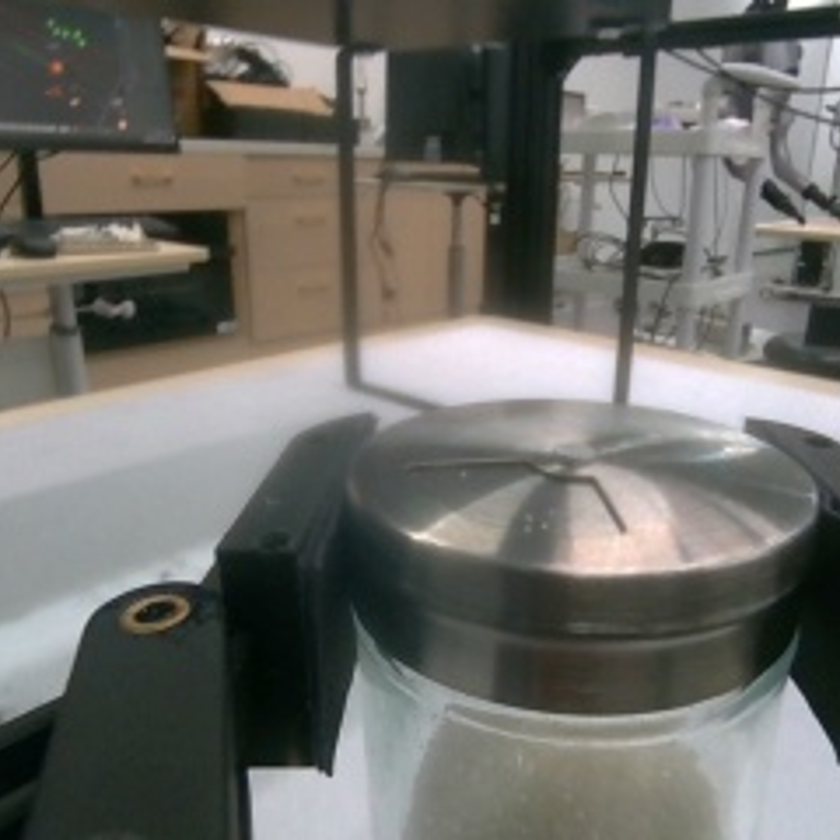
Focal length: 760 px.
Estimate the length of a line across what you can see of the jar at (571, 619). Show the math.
True size ≈ 4.4 cm
Edges: (355, 619), (796, 619)
Size in the image = 796 - 355 = 441 px
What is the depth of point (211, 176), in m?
2.650
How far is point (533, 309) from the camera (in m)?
1.607
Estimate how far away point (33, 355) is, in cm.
158.9
